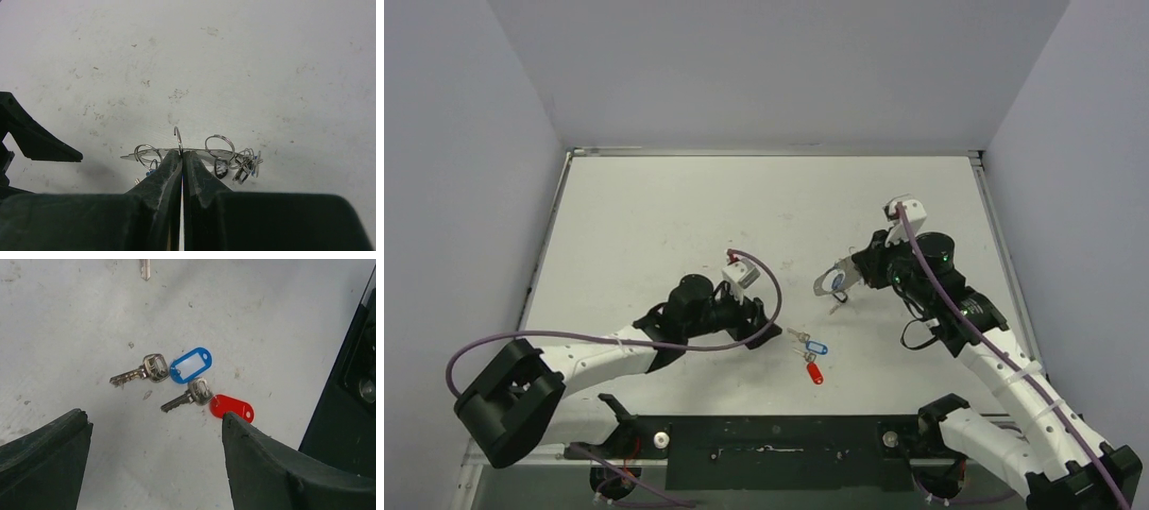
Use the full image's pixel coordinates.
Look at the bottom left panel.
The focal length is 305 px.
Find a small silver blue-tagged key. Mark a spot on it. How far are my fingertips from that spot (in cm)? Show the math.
Where the fingertips would meet: at (153, 416), depth ~ 14.9 cm
Small silver blue-tagged key: at (191, 363), depth ~ 27.6 cm
Ahead = object depth - fingertip depth = 27.6 - 14.9 = 12.7 cm
Right of the fingertips ~ 3.0 cm
Down from the fingertips ~ -3.3 cm
Total distance = sqrt(ahead**2 + right**2 + down**2) = sqrt(12.7**2 + 3.0**2 + (-3.3)**2) = 13.5 cm
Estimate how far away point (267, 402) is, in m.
0.304
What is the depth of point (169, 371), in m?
0.266
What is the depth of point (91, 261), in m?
0.264
